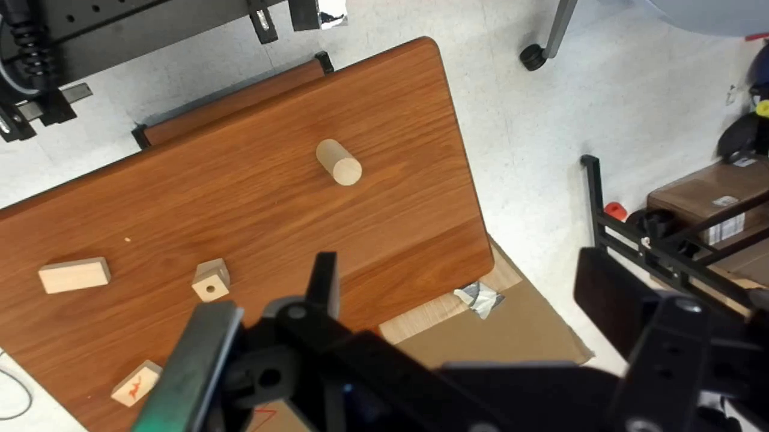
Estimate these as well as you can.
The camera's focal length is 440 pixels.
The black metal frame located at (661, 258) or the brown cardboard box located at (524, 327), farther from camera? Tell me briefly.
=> Looks like the black metal frame.
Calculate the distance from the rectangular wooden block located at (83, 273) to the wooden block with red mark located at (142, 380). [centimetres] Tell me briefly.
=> Looks like 16.4 cm.
